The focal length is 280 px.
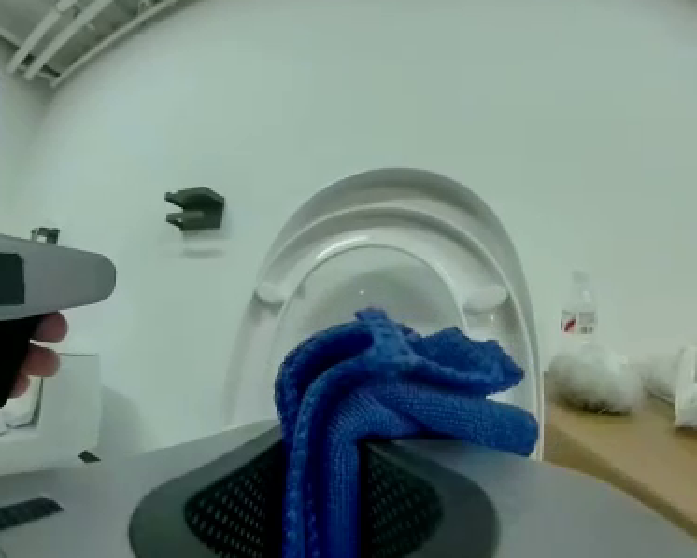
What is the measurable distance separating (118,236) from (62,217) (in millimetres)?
684

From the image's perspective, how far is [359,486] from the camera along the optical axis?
0.084m

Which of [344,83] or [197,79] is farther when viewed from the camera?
[197,79]

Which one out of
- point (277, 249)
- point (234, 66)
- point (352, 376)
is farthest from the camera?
point (234, 66)

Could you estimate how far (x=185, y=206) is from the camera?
82.5 centimetres

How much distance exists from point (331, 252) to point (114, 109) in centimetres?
179.5

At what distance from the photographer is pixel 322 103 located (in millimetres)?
819

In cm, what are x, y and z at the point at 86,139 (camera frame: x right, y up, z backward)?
(-156.1, 85.4, -116.8)

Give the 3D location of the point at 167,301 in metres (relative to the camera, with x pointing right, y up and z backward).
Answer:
(-0.610, -0.078, -0.832)

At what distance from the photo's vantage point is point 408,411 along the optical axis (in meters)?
0.088

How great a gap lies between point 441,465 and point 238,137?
1.054m

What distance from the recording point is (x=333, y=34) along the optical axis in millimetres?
870

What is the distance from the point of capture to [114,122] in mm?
1110

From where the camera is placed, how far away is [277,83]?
0.876 m

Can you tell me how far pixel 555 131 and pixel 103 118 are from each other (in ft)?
7.062

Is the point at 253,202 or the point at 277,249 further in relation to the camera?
the point at 253,202

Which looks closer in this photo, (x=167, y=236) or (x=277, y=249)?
(x=277, y=249)

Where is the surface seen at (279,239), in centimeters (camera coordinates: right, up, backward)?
(-10.8, 6.2, -42.7)

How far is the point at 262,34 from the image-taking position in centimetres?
95.8

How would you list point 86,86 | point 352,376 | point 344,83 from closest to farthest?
point 352,376 → point 344,83 → point 86,86

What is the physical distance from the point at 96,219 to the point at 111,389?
78.6 cm

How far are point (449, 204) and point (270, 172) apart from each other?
0.620m

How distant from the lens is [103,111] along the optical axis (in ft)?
3.853
